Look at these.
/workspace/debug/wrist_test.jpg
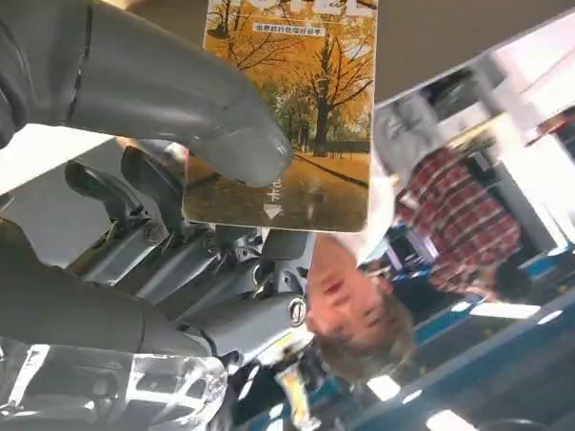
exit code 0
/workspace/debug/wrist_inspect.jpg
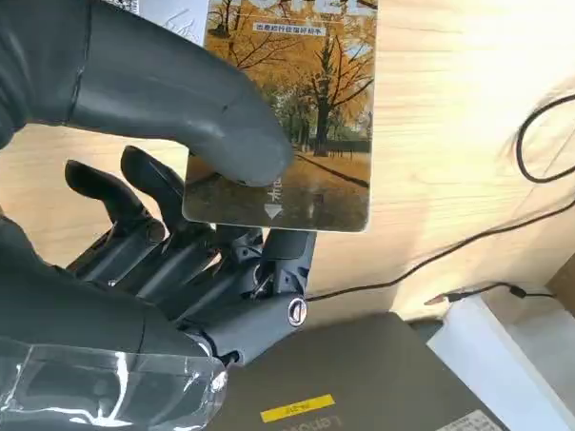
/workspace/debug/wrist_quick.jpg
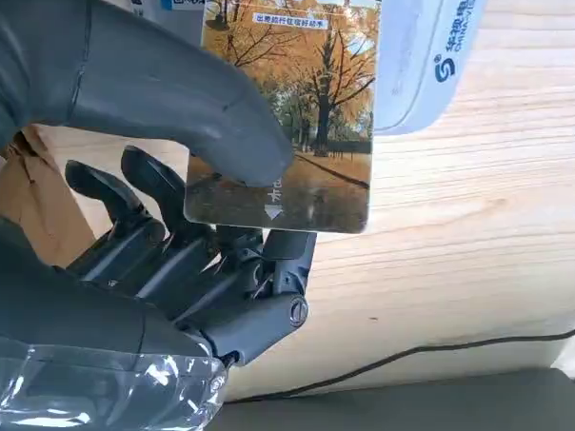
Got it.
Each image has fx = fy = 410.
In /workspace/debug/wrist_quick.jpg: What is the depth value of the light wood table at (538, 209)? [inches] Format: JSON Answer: {"answer_in": 10.0}
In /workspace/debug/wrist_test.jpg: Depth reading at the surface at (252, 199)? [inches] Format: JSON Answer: {"answer_in": 4.6}
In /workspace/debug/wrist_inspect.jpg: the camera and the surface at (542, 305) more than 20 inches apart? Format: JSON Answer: {"answer": true}
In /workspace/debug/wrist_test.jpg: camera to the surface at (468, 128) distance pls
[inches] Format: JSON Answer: {"answer_in": 106.8}
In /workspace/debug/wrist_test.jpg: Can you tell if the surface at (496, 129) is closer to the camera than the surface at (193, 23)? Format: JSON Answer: {"answer": false}
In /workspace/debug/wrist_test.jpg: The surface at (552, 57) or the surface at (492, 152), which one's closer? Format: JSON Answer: {"answer": "surface at (552, 57)"}
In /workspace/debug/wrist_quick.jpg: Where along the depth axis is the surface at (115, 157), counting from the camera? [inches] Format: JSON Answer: {"answer_in": 8.1}
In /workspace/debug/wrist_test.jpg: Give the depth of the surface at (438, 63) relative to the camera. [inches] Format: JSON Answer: {"answer_in": 12.6}
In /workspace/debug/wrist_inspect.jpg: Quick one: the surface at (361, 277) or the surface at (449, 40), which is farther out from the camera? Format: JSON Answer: {"answer": "surface at (361, 277)"}
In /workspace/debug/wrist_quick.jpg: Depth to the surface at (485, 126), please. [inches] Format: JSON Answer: {"answer_in": 8.1}
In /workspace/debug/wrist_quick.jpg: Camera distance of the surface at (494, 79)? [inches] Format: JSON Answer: {"answer_in": 7.4}
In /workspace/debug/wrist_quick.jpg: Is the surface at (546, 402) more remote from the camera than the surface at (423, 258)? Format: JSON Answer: {"answer": true}
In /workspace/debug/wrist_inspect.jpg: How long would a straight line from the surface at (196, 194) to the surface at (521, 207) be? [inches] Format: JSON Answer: {"answer_in": 18.0}
